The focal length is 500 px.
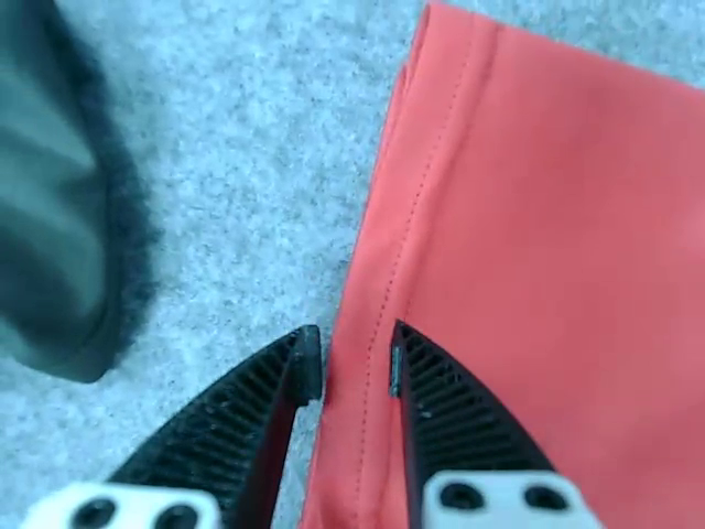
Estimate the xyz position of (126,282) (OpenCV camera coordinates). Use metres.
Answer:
(-0.055, 0.006, 0.130)

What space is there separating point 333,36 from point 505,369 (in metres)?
0.099

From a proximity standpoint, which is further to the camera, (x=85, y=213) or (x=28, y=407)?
(x=28, y=407)

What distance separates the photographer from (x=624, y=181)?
13.5 cm

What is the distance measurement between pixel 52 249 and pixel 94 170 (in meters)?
0.019

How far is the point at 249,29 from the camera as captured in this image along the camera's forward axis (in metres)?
0.127

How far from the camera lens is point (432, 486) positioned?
0.250 ft

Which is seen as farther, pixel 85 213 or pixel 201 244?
pixel 201 244

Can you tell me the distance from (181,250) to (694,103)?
0.144 meters

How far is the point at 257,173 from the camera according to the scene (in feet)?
0.427

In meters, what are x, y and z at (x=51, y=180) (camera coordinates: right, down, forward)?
(-0.060, -0.016, 0.105)

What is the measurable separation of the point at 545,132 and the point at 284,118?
0.069 metres

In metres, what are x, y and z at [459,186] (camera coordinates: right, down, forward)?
(0.032, -0.019, 0.131)

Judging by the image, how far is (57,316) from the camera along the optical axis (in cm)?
10.5

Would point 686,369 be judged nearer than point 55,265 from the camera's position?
No

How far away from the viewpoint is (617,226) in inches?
5.36

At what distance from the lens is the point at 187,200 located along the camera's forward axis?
12.9cm

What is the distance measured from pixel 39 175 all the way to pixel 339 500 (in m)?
0.105

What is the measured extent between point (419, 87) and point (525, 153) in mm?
33

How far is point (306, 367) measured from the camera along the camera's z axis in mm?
118

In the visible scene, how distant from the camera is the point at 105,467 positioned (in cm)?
13.3
